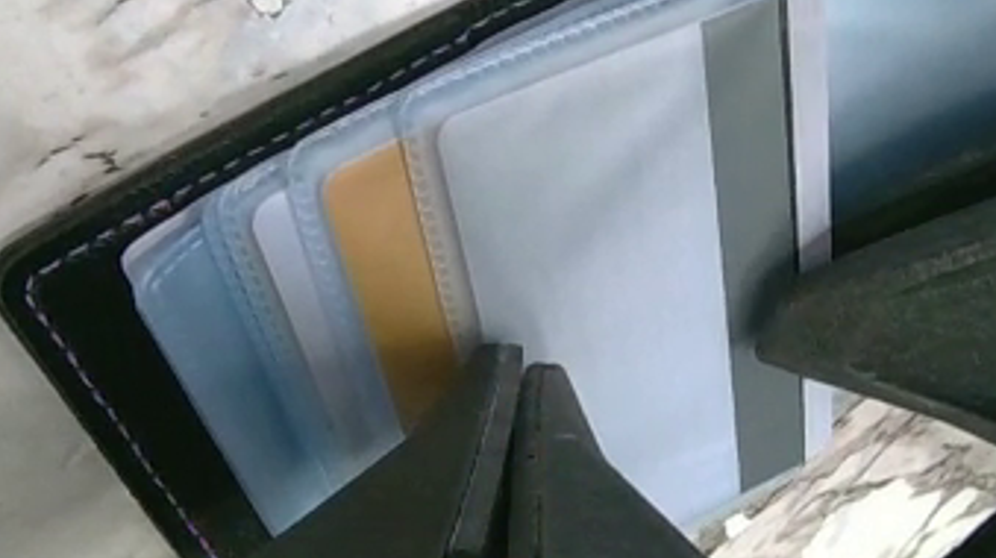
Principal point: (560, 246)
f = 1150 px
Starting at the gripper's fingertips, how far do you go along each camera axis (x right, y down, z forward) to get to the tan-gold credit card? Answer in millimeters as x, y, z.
(-15, -22, -17)
